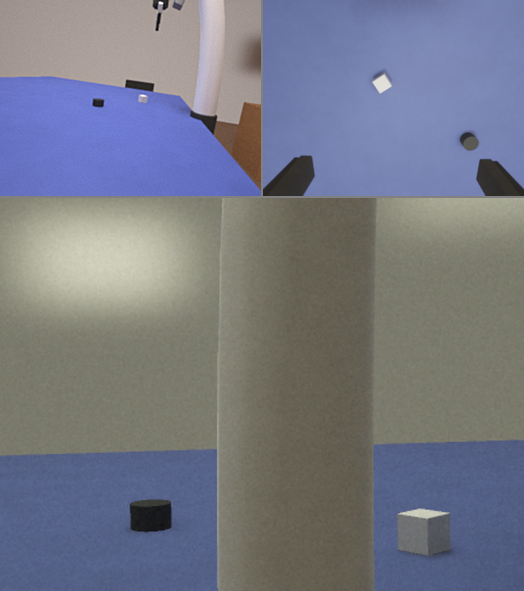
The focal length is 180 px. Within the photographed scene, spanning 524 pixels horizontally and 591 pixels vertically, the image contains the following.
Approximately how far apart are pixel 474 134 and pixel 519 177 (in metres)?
0.192

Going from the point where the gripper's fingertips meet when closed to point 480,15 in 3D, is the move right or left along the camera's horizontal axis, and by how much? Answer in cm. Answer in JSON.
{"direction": "right", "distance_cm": 17.9}

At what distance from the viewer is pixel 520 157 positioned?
48.0cm

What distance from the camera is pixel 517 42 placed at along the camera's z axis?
397mm

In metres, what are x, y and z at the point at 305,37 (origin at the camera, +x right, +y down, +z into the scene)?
(-0.185, -0.126, 0.385)

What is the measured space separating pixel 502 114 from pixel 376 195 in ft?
1.278

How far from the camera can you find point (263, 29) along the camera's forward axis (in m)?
0.378

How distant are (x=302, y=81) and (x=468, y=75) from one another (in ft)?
1.223

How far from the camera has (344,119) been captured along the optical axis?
0.439 m

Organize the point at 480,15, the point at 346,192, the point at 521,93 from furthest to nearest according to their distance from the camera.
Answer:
the point at 346,192 > the point at 521,93 > the point at 480,15

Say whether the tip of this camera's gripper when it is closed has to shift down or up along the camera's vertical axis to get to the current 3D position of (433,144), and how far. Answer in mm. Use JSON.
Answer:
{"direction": "down", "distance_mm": 79}

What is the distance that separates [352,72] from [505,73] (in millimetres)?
344

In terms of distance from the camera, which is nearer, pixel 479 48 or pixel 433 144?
pixel 479 48

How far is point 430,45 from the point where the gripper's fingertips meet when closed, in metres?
0.340

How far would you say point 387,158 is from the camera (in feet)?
1.547

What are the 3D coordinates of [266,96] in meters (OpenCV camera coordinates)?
(-0.291, -0.004, 0.419)

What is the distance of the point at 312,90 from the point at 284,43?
0.112 meters

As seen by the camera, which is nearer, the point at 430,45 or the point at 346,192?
the point at 430,45

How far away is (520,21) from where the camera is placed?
0.385m

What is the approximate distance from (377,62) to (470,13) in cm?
21.6

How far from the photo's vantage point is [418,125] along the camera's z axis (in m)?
0.447

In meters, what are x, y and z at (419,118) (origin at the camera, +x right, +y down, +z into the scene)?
(0.062, 0.049, 0.442)

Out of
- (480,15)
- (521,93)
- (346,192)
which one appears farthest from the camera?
(346,192)

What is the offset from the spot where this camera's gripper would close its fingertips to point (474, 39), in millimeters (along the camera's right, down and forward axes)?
(173, -163, 293)

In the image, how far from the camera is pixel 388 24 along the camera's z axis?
381 millimetres

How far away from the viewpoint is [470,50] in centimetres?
40.0
